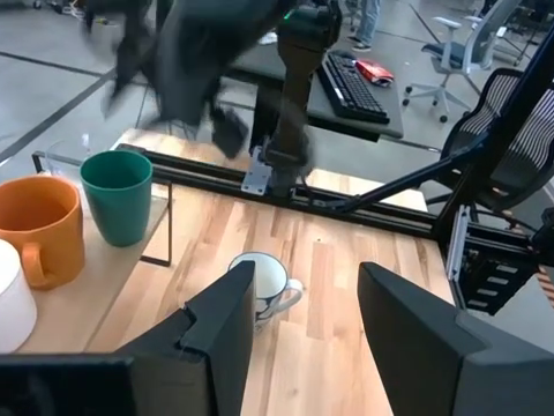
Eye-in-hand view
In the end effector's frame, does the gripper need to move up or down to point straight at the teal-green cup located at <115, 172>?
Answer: down
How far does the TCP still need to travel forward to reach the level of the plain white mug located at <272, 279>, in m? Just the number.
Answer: 0.371
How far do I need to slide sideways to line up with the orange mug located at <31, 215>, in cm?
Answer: left by 27.8
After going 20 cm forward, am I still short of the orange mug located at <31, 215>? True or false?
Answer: True
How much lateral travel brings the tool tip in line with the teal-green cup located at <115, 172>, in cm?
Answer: left by 21.0
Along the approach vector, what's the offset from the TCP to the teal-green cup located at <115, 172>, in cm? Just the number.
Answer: 35.8
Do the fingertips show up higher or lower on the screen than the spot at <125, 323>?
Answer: Higher
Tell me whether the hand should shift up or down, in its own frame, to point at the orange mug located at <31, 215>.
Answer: down
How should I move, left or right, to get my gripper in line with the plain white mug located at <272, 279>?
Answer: left
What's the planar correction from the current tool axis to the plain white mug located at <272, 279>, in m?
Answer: left by 0.014 / down by 0.216
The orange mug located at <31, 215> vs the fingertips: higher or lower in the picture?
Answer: Higher
